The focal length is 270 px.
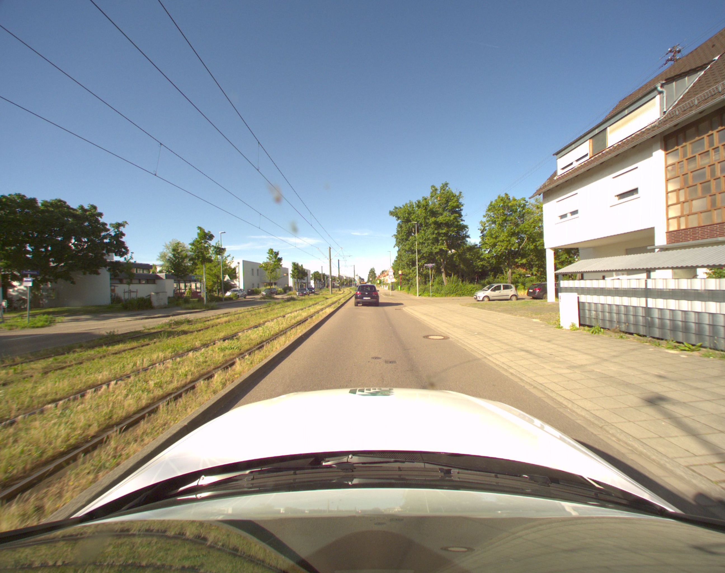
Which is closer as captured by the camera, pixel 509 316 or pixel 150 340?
pixel 150 340

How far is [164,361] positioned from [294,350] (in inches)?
108

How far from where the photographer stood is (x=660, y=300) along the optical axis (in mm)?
5535

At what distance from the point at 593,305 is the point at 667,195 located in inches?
310

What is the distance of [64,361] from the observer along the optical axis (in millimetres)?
6096

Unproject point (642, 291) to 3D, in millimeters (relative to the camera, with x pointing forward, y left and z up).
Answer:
(5890, -5977, -149)

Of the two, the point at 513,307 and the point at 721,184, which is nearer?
the point at 721,184

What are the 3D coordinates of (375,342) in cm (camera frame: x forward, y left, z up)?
(742, -21, -154)

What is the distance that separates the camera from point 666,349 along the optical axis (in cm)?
515

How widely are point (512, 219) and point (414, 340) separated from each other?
2779cm

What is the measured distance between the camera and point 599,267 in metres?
6.95

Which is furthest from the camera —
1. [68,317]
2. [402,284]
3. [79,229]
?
[402,284]

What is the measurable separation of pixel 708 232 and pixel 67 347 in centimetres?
2043

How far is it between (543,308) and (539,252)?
2201cm

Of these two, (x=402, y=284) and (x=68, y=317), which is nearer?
(x=68, y=317)

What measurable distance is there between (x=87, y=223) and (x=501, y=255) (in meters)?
39.8

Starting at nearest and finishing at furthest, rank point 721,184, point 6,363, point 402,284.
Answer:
point 6,363 → point 721,184 → point 402,284

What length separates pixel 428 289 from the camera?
32.6m

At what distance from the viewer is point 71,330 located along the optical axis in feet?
41.4

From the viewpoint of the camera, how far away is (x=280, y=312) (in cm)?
1578

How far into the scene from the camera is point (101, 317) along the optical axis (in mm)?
17710

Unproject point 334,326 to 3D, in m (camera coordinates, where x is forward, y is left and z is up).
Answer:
(10.37, 1.26, -1.56)

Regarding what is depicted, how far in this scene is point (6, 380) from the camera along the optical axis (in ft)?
16.0
